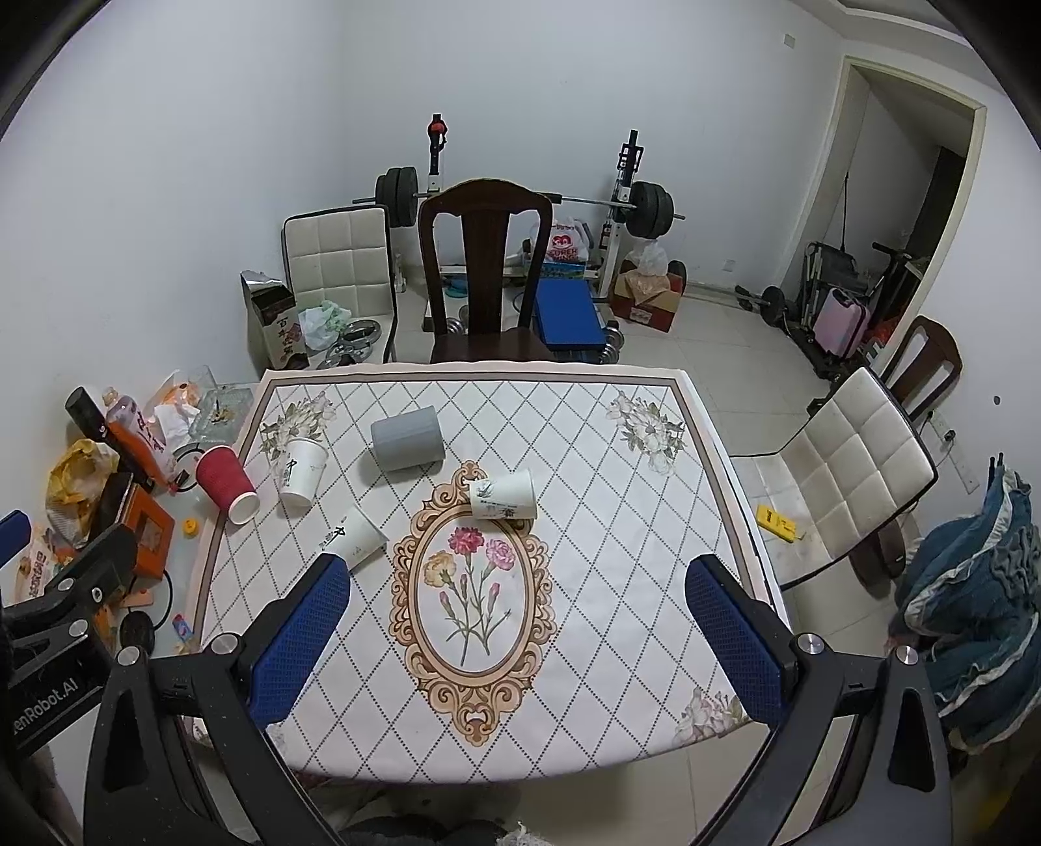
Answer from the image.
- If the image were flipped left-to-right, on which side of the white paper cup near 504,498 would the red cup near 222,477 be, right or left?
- Right.
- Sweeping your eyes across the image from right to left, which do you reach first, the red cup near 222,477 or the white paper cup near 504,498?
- The white paper cup.
